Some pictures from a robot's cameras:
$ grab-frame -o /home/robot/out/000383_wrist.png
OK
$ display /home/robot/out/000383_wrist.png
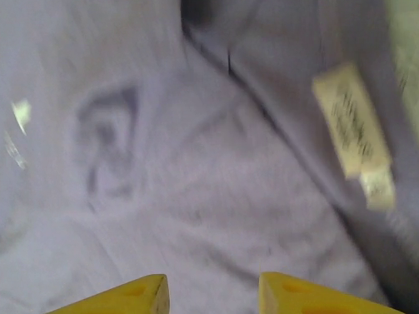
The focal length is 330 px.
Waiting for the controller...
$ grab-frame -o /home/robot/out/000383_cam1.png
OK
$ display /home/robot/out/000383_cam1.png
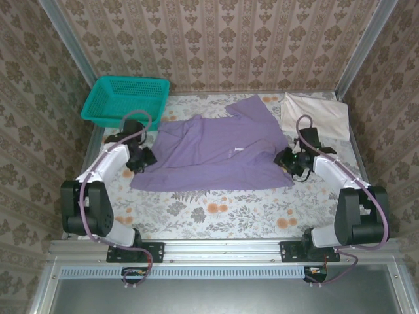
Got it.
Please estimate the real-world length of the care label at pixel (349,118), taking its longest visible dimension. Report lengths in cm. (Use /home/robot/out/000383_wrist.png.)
5.8 cm
